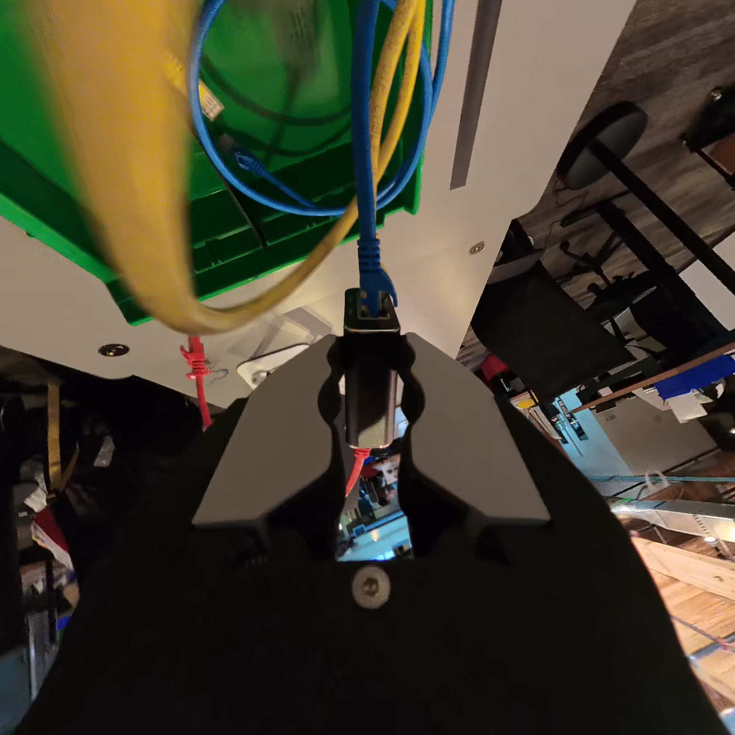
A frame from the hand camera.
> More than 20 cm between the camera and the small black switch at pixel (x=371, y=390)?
No.
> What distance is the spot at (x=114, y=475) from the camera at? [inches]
40 in.
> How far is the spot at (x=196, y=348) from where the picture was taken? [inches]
17 in.
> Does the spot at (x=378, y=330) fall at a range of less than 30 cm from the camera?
Yes.
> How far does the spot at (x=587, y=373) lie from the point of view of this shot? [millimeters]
1114 mm.
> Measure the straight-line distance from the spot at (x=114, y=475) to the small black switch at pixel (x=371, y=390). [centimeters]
122 cm.
